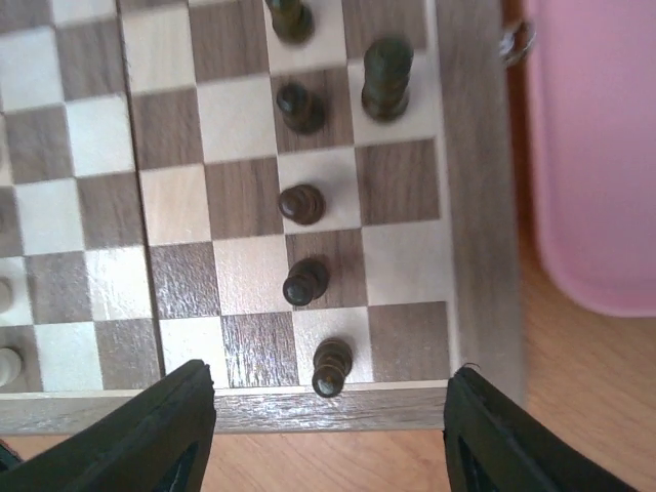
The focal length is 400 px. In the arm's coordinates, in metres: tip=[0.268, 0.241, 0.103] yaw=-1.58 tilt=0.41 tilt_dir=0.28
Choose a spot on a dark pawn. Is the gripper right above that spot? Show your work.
Dark pawn: at (333, 356)
Spot straight below the gripper: (353, 323)
Error right in the image ≈ -0.007 m
Error up in the image ≈ -0.010 m
Image right, in the arm's axes = (cos(yaw), sin(yaw)) = (cos(-1.58), sin(-1.58)) = (-0.009, -1.000)
Image up, in the arm's axes = (-sin(yaw), cos(yaw)) = (1.000, -0.009)
Move = error right × image right + error up × image up = -0.007 × (-0.009, -1.000) + (-0.010) × (1.000, -0.009) = (-0.010, 0.007) m
New position = tip + move = (0.268, 0.241) + (-0.010, 0.007) = (0.258, 0.248) m
Distance to move = √((-0.010)² + 0.007²) = 0.012 m
Lined up (within 0.02 m)? 0.012 < 0.02, so yes
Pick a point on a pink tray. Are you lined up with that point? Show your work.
Pink tray: at (592, 56)
Spot straight below the gripper: (353, 323)
Error right in the image ≈ 0.093 m
Error up in the image ≈ 0.106 m
Image right, in the arm's axes = (cos(yaw), sin(yaw)) = (cos(-1.58), sin(-1.58)) = (-0.009, -1.000)
Image up, in the arm's axes = (-sin(yaw), cos(yaw)) = (1.000, -0.009)
Move = error right × image right + error up × image up = 0.093 × (-0.009, -1.000) + 0.106 × (1.000, -0.009) = (0.105, -0.094) m
New position = tip + move = (0.268, 0.241) + (0.105, -0.094) = (0.373, 0.147) m
Distance to move = √(0.105² + (-0.094)²) = 0.141 m
Lined up (within 0.02 m)? 0.141 ≥ 0.02, so no
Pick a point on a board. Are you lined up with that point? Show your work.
Board: at (151, 250)
Spot straight below the gripper: (353, 323)
Error right in the image ≈ -0.083 m
Error up in the image ≈ 0.028 m
Image right, in the arm's axes = (cos(yaw), sin(yaw)) = (cos(-1.58), sin(-1.58)) = (-0.009, -1.000)
Image up, in the arm's axes = (-sin(yaw), cos(yaw)) = (1.000, -0.009)
Move = error right × image right + error up × image up = -0.083 × (-0.009, -1.000) + 0.028 × (1.000, -0.009) = (0.029, 0.083) m
New position = tip + move = (0.268, 0.241) + (0.029, 0.083) = (0.297, 0.324) m
Distance to move = √(0.029² + 0.083²) = 0.088 m
Lined up (within 0.02 m)? 0.088 ≥ 0.02, so no
